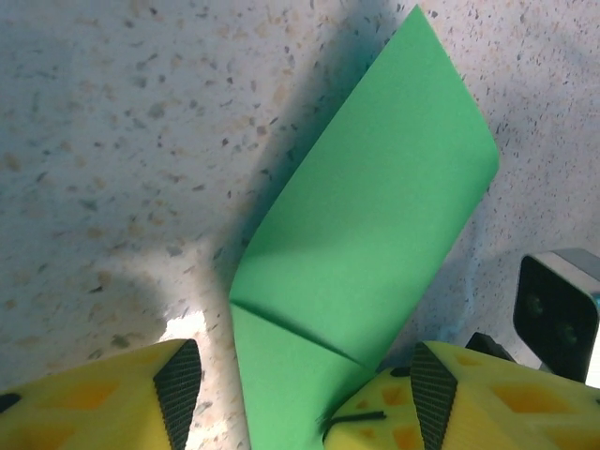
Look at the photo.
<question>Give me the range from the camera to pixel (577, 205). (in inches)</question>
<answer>Pixel (577, 205) lies at roughly 12.4 inches from the camera.</answer>
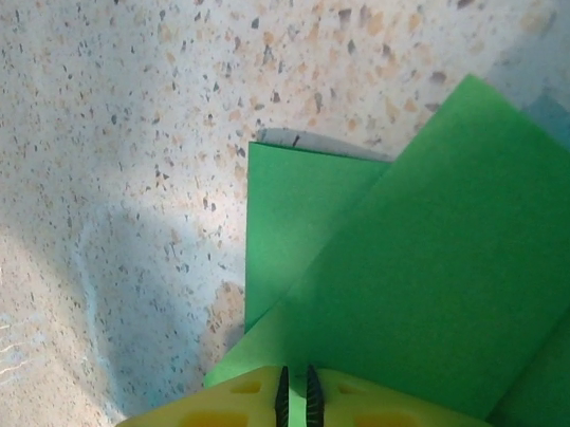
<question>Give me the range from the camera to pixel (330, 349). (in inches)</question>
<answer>Pixel (330, 349) lies at roughly 3.3 inches from the camera.</answer>
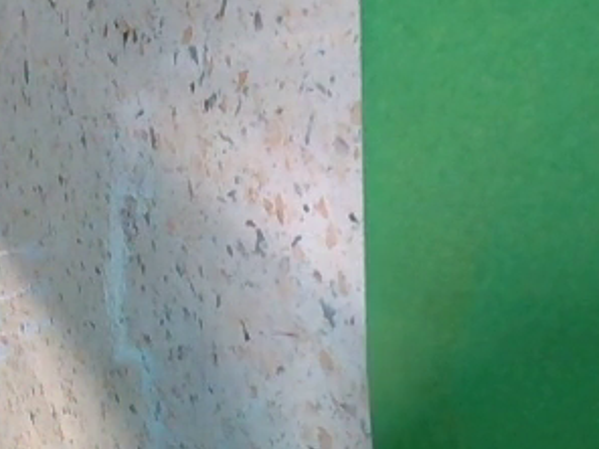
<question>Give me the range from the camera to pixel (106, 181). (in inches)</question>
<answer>Pixel (106, 181) lies at roughly 6.2 inches from the camera.</answer>
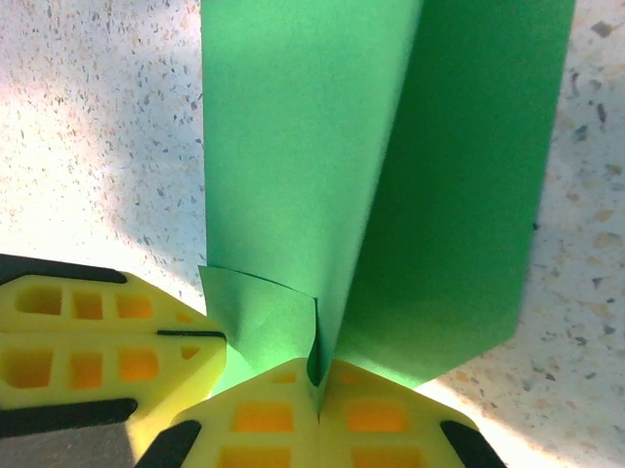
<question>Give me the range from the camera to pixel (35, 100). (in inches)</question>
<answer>Pixel (35, 100) lies at roughly 8.2 inches from the camera.</answer>
